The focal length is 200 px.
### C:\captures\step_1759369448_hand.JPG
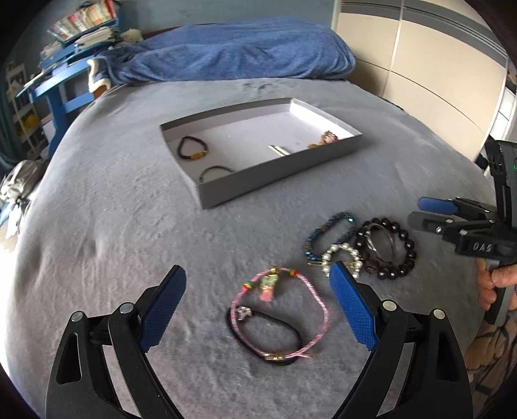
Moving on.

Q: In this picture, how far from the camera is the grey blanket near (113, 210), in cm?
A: ~19.7 cm
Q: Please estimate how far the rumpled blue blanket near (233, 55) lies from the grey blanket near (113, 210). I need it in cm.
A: ~89.3 cm
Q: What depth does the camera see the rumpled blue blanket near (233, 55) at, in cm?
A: ~70.6 cm
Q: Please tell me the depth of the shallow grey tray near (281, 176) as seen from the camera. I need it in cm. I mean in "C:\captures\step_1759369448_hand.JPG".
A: ~23.9 cm
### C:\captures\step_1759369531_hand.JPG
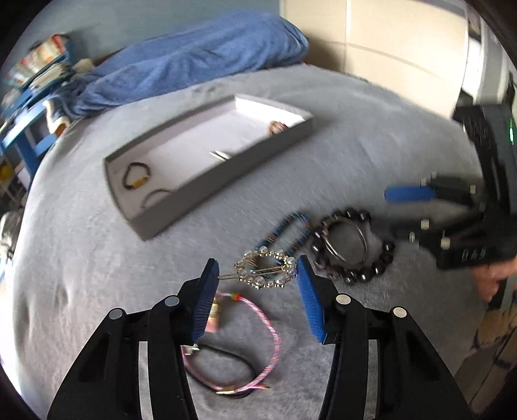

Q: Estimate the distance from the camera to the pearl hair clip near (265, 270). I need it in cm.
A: ~13.0 cm
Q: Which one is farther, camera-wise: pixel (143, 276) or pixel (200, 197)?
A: Pixel (200, 197)
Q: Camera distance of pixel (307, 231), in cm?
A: ~17.7 cm
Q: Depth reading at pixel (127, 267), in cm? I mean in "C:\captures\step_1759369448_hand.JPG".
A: ~15.5 cm
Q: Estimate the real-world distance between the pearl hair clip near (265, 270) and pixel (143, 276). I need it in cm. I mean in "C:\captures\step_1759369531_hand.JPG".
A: ~11.5 cm
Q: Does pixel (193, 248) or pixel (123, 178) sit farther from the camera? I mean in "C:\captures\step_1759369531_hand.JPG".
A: Pixel (123, 178)
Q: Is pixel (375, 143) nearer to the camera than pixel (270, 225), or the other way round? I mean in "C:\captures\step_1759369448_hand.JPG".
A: Pixel (270, 225)
